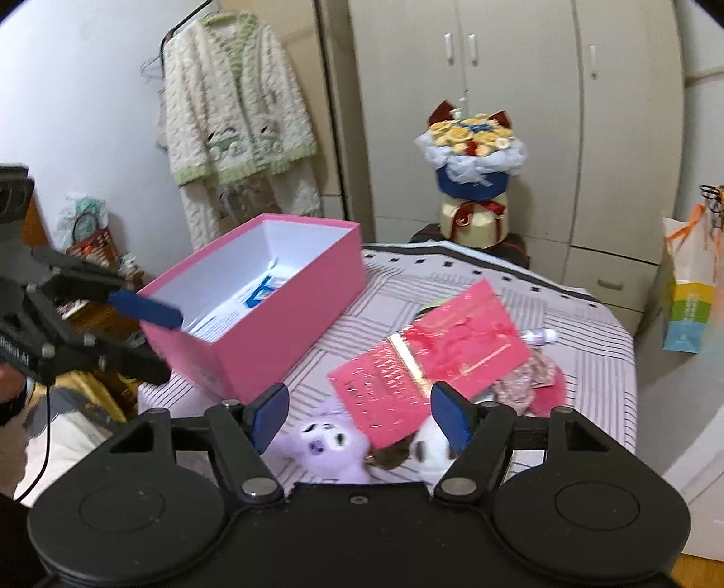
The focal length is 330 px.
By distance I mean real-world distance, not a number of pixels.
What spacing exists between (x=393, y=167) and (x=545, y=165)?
19.55 inches

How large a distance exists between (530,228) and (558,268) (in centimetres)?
16.8

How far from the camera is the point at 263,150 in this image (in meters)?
1.066

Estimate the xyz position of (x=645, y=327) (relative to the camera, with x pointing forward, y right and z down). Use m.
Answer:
(0.848, 0.986, 0.051)

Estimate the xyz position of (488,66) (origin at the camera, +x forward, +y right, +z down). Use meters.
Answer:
(0.717, 0.369, -0.703)

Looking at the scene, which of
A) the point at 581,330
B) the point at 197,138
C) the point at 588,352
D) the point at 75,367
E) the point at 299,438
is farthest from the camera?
the point at 197,138

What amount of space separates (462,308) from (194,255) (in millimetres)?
387

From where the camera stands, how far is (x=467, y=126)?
69.3cm

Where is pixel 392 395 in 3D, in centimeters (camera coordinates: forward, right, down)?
(29.8, 3.1, 7.5)

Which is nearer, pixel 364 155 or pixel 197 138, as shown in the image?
pixel 197 138

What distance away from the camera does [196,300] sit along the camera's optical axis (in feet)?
1.580

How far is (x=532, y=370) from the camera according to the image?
288 mm

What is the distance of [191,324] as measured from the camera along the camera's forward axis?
0.480 meters

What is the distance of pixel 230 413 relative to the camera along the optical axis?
0.298 feet

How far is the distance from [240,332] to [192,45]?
106.4cm

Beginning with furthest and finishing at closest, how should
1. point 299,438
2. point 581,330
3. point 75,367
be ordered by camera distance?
point 581,330
point 299,438
point 75,367

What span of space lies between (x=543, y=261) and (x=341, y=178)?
2.291ft

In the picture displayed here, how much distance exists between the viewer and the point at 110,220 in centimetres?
118.3

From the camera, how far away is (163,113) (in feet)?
3.797

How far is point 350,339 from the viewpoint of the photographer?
0.441m

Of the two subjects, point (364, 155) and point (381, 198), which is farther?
point (364, 155)

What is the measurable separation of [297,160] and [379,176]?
367mm
